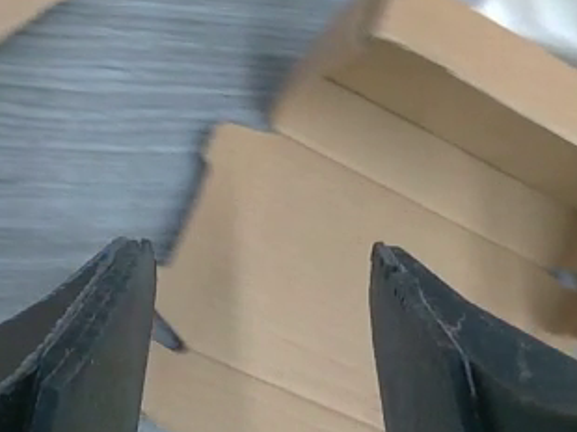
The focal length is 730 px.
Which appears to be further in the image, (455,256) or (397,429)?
(455,256)

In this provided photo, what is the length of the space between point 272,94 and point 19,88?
8.5cm

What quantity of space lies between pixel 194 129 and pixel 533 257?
141 mm

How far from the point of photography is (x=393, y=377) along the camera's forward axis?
0.13 m

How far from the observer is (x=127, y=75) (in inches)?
9.47

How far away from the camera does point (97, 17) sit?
0.24 m

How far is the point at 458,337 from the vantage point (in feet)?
0.31

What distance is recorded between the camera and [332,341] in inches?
9.97

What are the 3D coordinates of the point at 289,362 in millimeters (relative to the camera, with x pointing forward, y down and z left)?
(247, 48, 0)

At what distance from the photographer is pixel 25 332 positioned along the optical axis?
97mm

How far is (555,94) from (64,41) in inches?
6.00

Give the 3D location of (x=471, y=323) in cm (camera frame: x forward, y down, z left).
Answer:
(10.1, 1.4, -2.5)

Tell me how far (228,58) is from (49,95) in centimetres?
6.2

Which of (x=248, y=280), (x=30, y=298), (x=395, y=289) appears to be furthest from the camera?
(x=248, y=280)

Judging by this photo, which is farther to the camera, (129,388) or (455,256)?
(455,256)

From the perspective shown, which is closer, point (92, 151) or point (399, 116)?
point (92, 151)

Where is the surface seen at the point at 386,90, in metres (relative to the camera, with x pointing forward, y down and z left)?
(0.255, -0.044, -0.034)

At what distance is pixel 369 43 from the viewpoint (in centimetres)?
18.4

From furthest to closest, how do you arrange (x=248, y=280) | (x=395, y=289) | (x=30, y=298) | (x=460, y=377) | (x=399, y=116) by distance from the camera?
(x=399, y=116) > (x=248, y=280) > (x=30, y=298) > (x=395, y=289) > (x=460, y=377)

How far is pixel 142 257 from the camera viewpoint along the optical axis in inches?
5.58

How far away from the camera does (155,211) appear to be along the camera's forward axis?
238mm

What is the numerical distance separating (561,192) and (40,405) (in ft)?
0.80

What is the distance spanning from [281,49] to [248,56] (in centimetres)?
1.3
